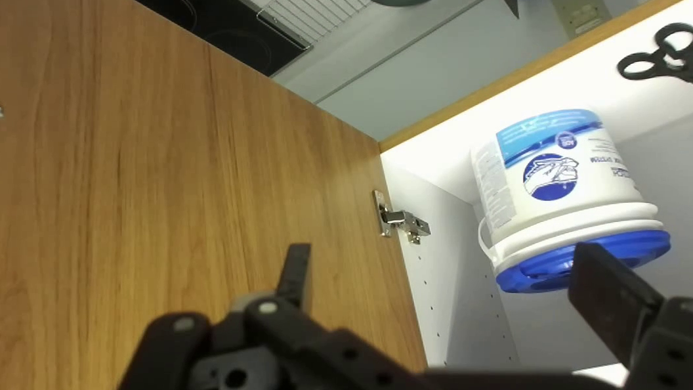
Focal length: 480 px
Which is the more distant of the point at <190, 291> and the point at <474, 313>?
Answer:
the point at <474, 313>
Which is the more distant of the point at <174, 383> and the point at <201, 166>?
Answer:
the point at <201, 166>
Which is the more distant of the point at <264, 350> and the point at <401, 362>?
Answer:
the point at <401, 362>
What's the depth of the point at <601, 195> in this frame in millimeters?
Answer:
around 533 mm
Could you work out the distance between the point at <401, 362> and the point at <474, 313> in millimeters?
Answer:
around 224 mm
